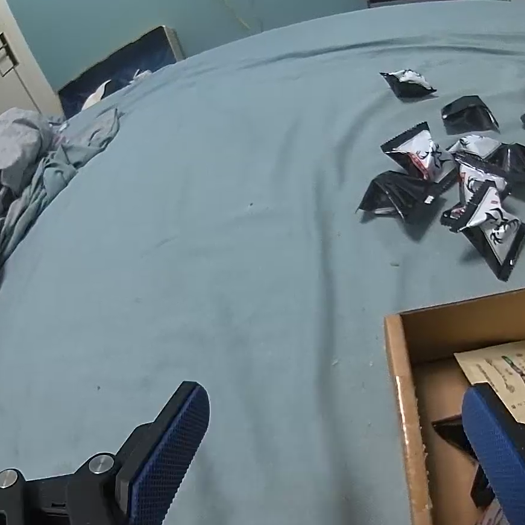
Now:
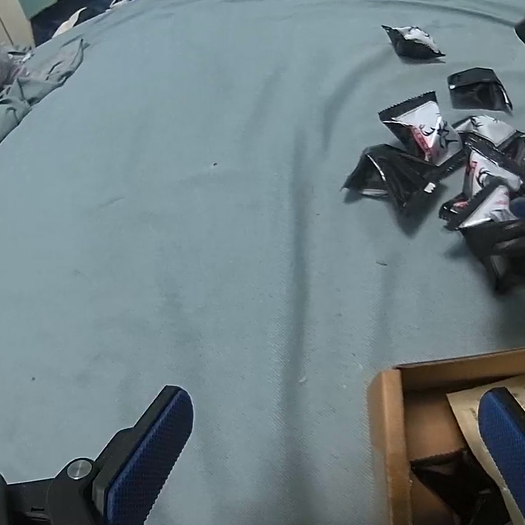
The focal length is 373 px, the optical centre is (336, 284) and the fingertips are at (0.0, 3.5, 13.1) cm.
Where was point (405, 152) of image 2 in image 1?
[407, 175]
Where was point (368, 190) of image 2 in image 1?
[379, 210]
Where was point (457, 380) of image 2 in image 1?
[463, 340]
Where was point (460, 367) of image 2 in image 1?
[461, 320]
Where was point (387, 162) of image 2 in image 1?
[391, 184]
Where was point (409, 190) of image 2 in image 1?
[411, 204]
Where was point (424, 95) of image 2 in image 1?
[418, 126]
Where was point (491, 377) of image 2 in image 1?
[495, 339]
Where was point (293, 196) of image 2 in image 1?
[318, 222]
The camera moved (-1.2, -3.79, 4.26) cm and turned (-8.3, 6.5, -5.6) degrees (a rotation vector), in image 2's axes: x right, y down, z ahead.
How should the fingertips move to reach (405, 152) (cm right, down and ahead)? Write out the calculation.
Same point in image 1: (407, 175)
Lens distortion: small
With the camera's turn undone = (407, 175) rotated by (8.3, -6.5, 5.6) degrees = (380, 122)
Disparity in y = 122 − 152 = -30 px
Pixels from centre = 122 − 284 = -162 px
Depth = (focal length × move down − pixels from centre × move ahead) ÷ disparity = (373 × (-3.79) − (-162) × 4.26) ÷ (-30) = (-1413.67 − (-690.12)) ÷ (-30) = -723.55 ÷ (-30) = 24.1 cm
Right of the camera ≈ 4.7 cm
Down from the camera ≈ -9.0 cm
Offset = (right, down, depth) − fingertips = (4.7, -9.0, 24.1) − (0.0, 3.5, 13.1) = (4.7, -12.5, 11.0) cm
Would closing now pinch that exact spot? no
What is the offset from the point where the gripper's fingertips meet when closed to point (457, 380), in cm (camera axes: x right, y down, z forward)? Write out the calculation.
Same point in image 1: (463, 340)
Lens distortion: small
With the camera's turn undone = (463, 340) rotated by (8.3, -6.5, 5.6) degrees = (413, 294)
Disparity in y = 294 − 380 = -86 px
Pixels from centre = 294 − 284 = 10 px
Depth = (focal length × move down − pixels from centre × move ahead) ÷ disparity = (373 × (-3.79) − 10 × 4.26) ÷ (-86) = (-1413.67 − 42.6) ÷ (-86) = -1456.27 ÷ (-86) = 16.9 cm
Right of the camera ≈ 5.8 cm
Down from the camera ≈ 4.6 cm
Offset = (right, down, depth) − fingertips = (5.8, 4.6, 16.9) − (0.0, 3.5, 13.1) = (5.8, 1.1, 3.8) cm
Would closing now pinch that exact spot? no
